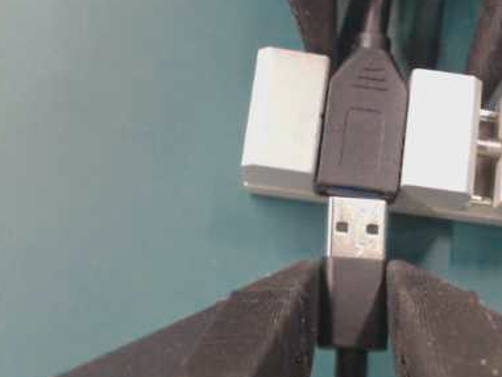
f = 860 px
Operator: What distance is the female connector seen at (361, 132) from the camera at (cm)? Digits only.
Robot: 16.4
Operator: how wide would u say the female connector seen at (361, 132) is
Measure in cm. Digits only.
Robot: 1.5
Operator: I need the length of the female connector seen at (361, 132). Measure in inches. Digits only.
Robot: 1.1
